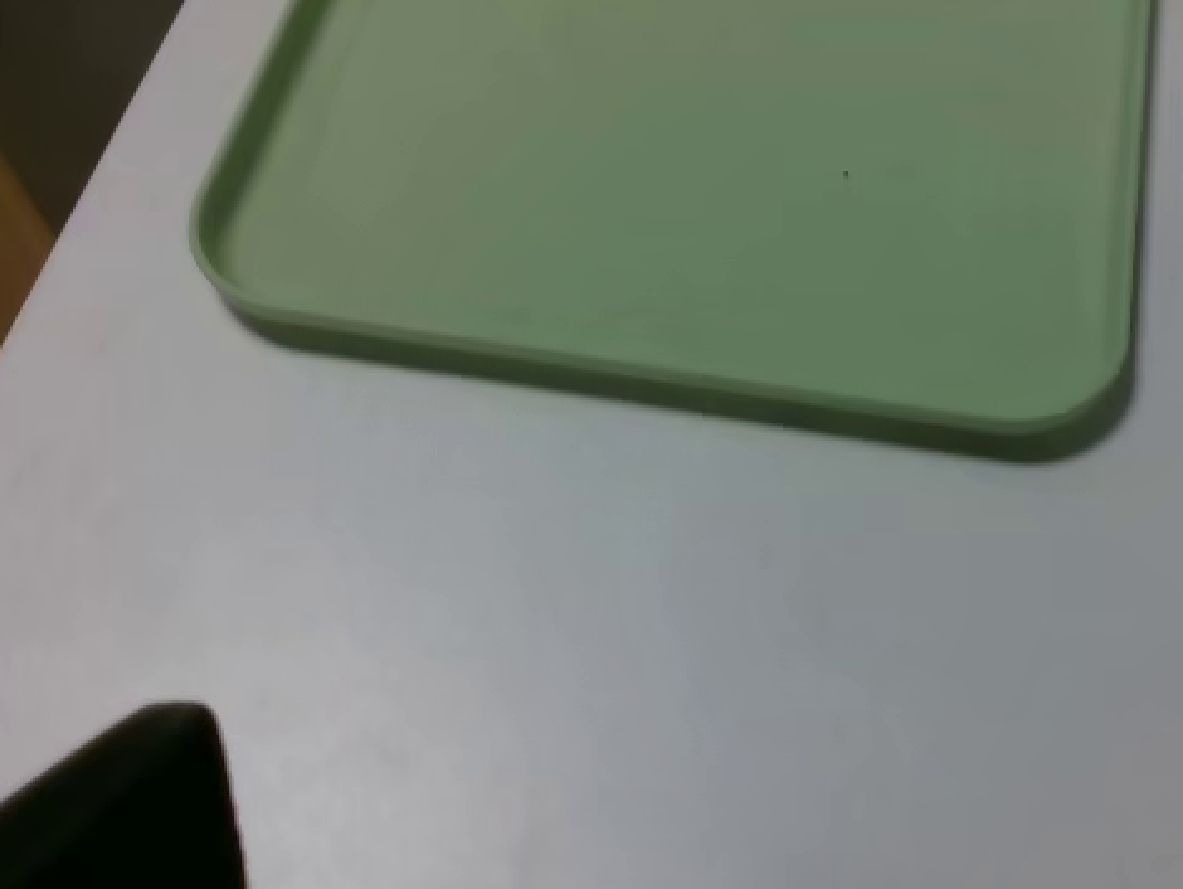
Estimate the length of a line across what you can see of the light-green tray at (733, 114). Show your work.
True span ≈ 26.0 cm
Edges: (259, 80), (1144, 137)
Span in the image = √((1144 - 259)² + (137 - 80)²) = 887 px
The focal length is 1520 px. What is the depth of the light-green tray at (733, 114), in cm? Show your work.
Distance from the camera = focal length · true span / span in the image = 1520 · 26.0 / 887 = 44.6 cm
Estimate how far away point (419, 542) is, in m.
0.384
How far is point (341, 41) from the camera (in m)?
0.470
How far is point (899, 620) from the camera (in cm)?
37.3
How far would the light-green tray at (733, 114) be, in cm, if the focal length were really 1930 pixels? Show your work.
Distance from the camera = focal length · true span / span in the image = 1930 · 26.0 / 887 = 56.6 cm
